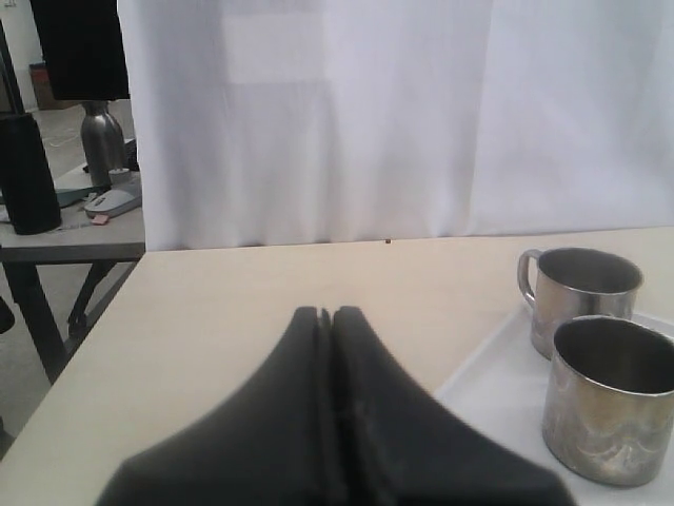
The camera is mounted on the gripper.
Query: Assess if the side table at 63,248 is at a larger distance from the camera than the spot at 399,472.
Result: Yep
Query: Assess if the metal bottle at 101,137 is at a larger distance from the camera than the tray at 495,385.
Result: Yep
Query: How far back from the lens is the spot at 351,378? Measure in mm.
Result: Its depth is about 84 millimeters.
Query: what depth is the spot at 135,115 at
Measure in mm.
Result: That's 615 millimeters.
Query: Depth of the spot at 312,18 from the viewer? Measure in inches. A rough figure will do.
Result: It's about 23 inches away.
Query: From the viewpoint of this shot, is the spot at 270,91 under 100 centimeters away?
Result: Yep
